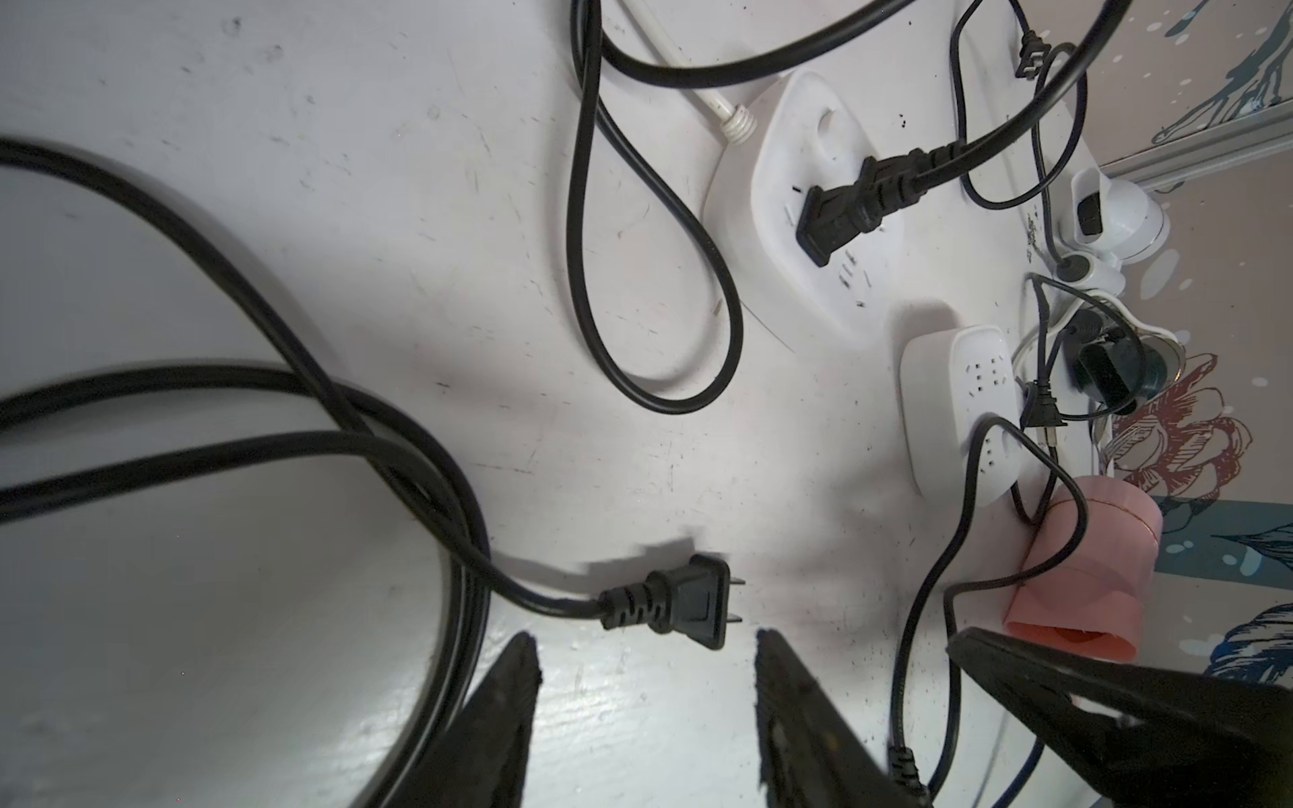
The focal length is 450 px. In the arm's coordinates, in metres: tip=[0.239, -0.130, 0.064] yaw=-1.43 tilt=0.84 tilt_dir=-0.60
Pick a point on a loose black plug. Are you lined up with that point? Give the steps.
Loose black plug: pixel (689, 604)
Where the gripper would land if lowered straight down: (551, 597)
Offset right in the picture ≈ 0.047 m
Offset up in the picture ≈ -0.009 m
Picture right, in the arm's axes = (cos(yaw), sin(yaw)) = (cos(-1.43), sin(-1.43)) = (0.140, -0.990)
Picture up, in the arm's axes = (-sin(yaw), cos(yaw)) = (0.990, 0.140)
Move = offset right × picture right + offset up × picture up = 0.047 × (0.140, -0.990) + (-0.009) × (0.990, 0.140) = (-0.002, -0.048) m
Goal = tip + move = (0.239, -0.130) + (-0.002, -0.048) = (0.237, -0.178) m
Distance to move = √((-0.002)² + (-0.048)²) = 0.048 m
Lined up (within 0.02 m)? 0.048 ≥ 0.02, so no
